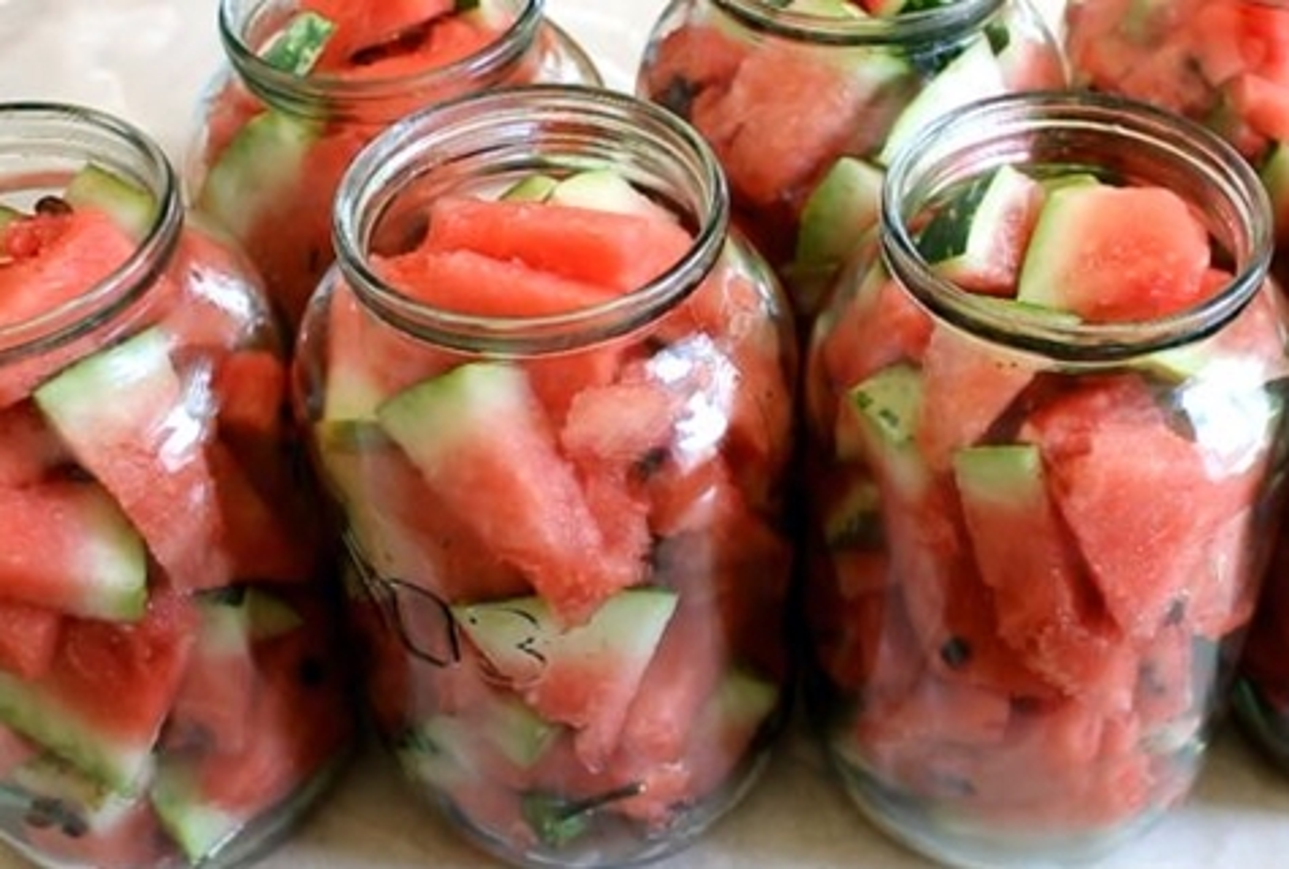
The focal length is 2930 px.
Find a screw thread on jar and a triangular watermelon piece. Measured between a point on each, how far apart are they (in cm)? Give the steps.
Screw thread on jar: pixel (506, 153), depth ~ 72.6 cm
Triangular watermelon piece: pixel (145, 452), depth ~ 68.0 cm
Gap across the image ~ 11.0 cm
Depth gap = 72.6 - 68.0 = 4.6 cm
Distance = sqrt(gap across the image**2 + depth gap**2) = sqrt(11.0**2 + 4.6**2) = 11.9 cm
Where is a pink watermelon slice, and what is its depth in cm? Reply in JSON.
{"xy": [508, 482], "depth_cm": 65.8}
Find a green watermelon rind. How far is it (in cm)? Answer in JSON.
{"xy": [454, 408], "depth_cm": 65.6}
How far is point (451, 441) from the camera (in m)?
0.660
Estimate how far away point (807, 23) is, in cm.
72.6
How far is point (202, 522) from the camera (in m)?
0.691
